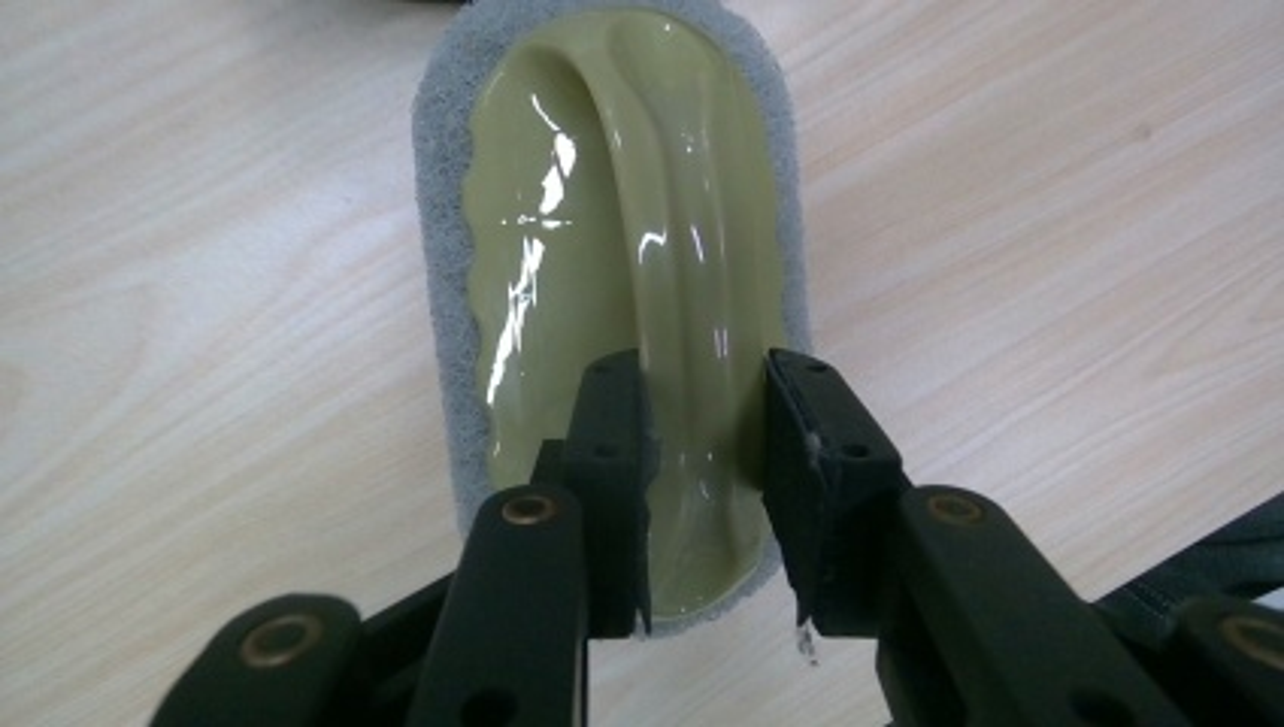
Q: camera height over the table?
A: ~7.9in
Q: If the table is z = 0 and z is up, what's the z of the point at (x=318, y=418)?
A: ~0.0in
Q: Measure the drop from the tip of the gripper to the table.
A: ~3.7in
